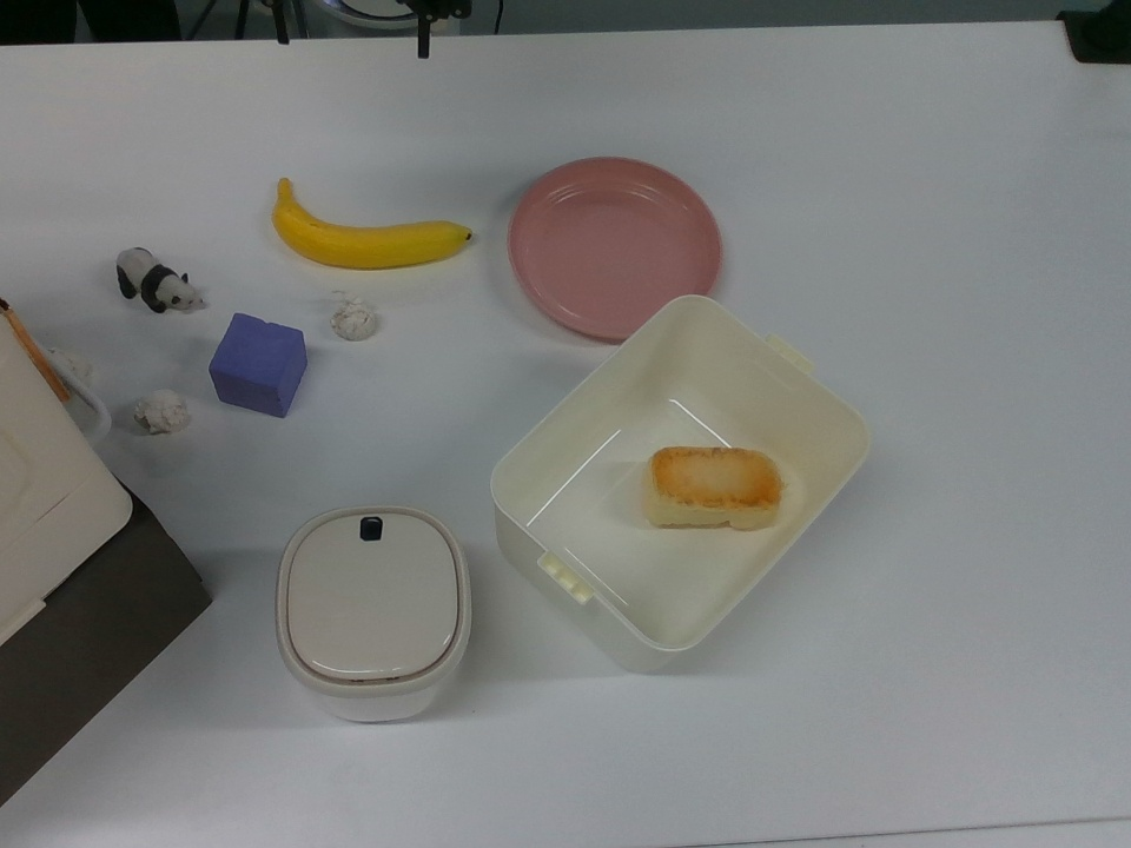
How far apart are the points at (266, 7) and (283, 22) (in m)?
0.017
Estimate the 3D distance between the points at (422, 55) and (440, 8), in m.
0.042
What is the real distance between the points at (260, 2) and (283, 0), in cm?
2.3
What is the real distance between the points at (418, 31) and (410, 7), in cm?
2.2
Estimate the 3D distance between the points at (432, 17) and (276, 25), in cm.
10.4
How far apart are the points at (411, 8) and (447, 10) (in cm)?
2.2
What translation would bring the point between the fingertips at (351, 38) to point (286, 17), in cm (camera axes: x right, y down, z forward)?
-4.2, -1.1, -0.7
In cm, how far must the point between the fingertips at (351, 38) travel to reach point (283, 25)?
4.6
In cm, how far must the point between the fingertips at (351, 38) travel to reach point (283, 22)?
4.6
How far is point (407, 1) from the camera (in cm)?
63.9
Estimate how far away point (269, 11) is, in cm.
67.0
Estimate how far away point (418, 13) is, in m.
0.653
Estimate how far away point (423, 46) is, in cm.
68.5
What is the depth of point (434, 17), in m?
0.655
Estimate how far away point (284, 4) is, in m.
0.682
